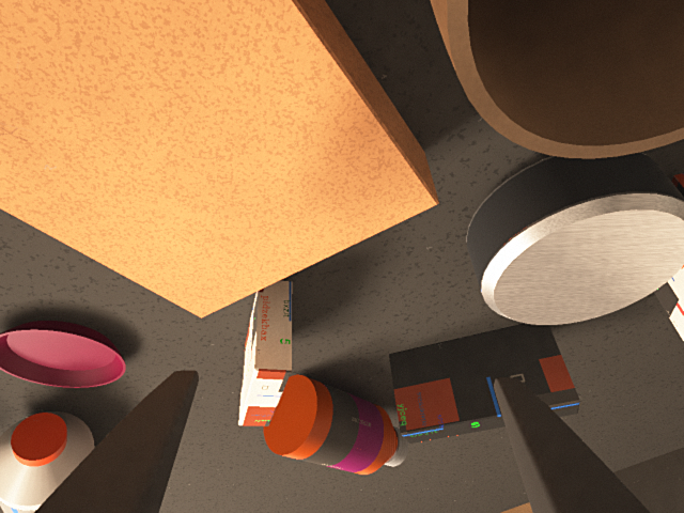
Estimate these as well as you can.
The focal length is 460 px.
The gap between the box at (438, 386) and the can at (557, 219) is 0.053 meters.
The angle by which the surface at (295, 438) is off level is 90°.
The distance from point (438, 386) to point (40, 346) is 0.236 meters.
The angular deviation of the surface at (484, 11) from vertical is 6°.
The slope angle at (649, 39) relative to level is 87°.
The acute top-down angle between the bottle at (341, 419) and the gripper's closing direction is 47°.
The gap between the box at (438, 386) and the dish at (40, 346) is 0.162 meters.
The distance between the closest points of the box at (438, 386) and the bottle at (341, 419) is 0.034 meters.
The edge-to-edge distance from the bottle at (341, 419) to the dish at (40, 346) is 0.098 meters.
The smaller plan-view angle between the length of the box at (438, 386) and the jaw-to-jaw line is 22°.
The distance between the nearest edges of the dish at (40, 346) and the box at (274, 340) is 0.068 meters.
